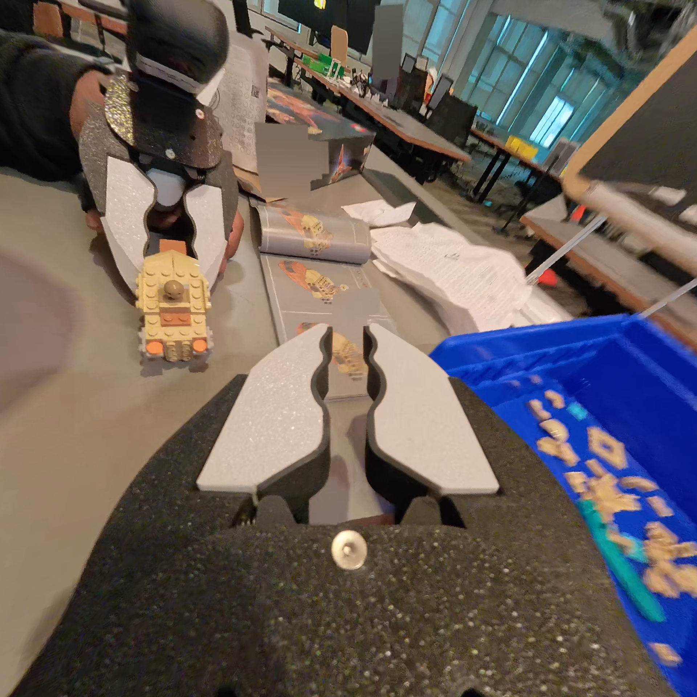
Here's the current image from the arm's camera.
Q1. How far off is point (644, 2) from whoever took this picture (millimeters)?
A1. 4198

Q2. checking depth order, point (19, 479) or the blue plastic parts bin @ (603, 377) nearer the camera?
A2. point (19, 479)

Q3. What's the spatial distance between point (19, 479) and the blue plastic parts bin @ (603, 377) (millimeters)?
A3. 458

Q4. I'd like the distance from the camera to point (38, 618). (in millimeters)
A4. 113

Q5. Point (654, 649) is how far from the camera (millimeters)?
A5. 180

